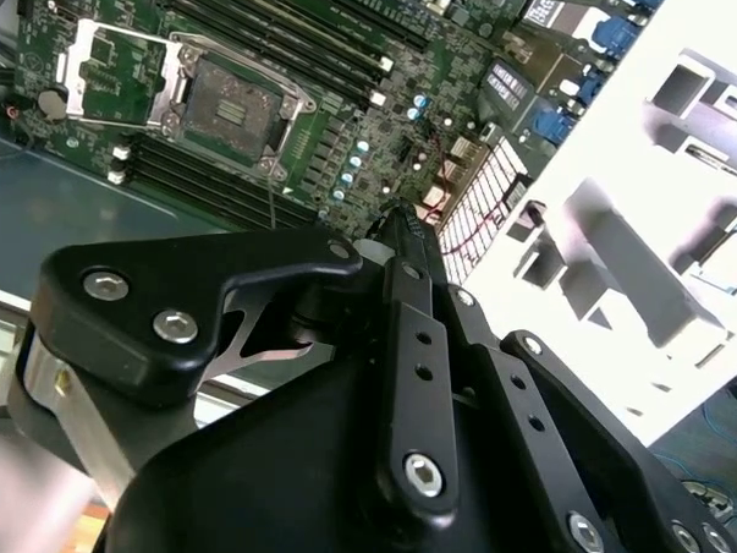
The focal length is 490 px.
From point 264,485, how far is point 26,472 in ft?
1.443

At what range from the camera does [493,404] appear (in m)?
0.090

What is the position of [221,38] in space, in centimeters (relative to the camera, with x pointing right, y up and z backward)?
(-9.4, 15.3, -30.7)

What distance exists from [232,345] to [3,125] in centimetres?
37.5

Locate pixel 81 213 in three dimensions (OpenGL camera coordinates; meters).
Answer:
(-0.193, 0.042, -0.324)

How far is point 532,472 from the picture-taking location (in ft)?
0.244

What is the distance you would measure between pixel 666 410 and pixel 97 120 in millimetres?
585

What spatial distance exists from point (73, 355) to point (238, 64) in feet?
0.938

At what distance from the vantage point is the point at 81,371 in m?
0.075

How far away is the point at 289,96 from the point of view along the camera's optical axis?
324 millimetres

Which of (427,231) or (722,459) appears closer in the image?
(427,231)

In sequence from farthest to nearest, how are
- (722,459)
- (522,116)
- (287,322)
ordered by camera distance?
1. (722,459)
2. (522,116)
3. (287,322)

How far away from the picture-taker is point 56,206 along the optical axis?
31.7 centimetres

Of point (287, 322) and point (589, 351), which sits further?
point (589, 351)

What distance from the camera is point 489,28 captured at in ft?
0.975

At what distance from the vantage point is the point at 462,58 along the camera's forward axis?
1.016ft

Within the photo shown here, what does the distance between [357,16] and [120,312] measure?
282mm

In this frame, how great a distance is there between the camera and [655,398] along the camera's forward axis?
0.491m

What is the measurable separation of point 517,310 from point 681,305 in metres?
0.172

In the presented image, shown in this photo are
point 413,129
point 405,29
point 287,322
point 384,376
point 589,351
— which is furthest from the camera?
point 589,351

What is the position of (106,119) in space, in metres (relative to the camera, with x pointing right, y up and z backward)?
(-0.186, 0.112, -0.341)

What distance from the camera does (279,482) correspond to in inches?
2.49

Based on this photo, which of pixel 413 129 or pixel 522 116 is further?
pixel 413 129
